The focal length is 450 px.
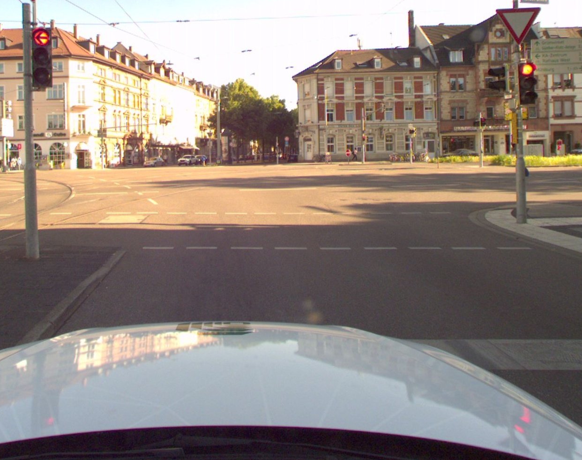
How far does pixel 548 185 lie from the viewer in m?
18.6

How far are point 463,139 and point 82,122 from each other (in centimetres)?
4853

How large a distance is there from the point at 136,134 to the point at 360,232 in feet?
215

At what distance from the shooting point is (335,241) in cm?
788

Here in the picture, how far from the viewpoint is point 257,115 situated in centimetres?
6820

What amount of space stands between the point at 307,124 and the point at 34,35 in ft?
178

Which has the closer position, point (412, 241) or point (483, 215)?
point (412, 241)

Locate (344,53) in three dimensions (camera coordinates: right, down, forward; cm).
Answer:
(711, -2353, 6080)

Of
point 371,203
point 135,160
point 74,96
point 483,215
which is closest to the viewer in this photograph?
point 483,215

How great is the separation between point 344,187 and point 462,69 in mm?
49401

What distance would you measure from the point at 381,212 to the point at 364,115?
49.7m

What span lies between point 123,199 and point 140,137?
5954cm

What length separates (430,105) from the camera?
5981 cm

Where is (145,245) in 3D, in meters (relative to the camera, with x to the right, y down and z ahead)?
(-2.36, 0.25, 7.16)

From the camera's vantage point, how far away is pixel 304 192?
15974mm

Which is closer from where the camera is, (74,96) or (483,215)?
(483,215)

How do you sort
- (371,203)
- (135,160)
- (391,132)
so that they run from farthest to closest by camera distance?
(135,160) > (391,132) > (371,203)

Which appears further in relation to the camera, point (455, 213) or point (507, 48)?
point (507, 48)

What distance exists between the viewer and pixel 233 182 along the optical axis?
20122 millimetres

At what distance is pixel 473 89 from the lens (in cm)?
6020

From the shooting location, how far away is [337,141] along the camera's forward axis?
5843 cm

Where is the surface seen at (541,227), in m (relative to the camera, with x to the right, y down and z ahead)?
(4.48, -0.15, 9.47)

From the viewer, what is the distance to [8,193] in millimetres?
15691
